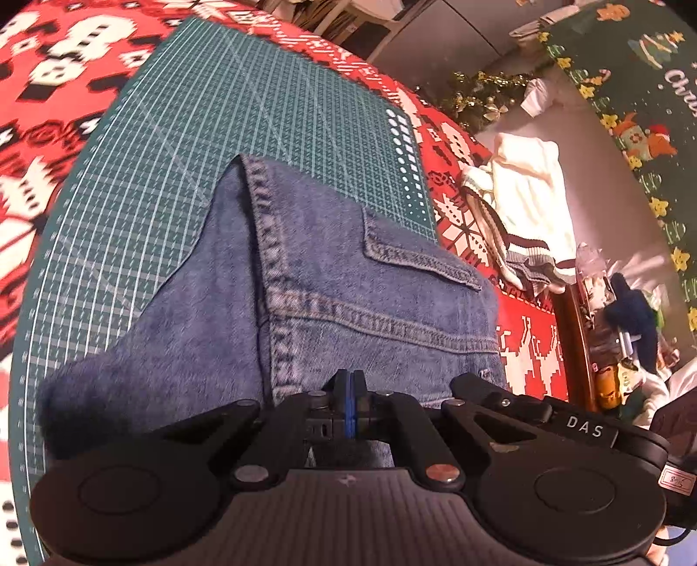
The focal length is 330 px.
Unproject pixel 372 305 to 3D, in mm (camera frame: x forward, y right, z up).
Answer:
(179, 13, -1)

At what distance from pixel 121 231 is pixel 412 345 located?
6.94 inches

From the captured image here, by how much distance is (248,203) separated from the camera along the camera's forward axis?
0.17 m

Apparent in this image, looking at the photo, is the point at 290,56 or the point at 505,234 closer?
the point at 290,56

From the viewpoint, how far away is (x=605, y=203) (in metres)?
0.86

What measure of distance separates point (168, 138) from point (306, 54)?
0.24 meters

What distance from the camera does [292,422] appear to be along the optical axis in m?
0.08

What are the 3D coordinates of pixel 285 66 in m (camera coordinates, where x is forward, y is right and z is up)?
(0.260, -0.064, 0.240)

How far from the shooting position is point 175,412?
112 millimetres

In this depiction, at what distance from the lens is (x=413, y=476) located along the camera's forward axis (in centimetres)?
5.8

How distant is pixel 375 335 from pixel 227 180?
121 mm

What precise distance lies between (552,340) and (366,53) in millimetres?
1720

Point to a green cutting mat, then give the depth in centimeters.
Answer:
(196, 129), 17.9 centimeters

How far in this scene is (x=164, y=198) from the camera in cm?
15.4

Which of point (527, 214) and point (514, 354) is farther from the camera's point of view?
point (527, 214)

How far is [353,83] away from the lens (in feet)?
1.06

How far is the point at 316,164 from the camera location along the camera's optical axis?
0.24 metres

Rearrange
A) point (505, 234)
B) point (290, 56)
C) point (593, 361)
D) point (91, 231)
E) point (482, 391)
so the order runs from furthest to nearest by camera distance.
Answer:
point (593, 361) → point (505, 234) → point (290, 56) → point (482, 391) → point (91, 231)
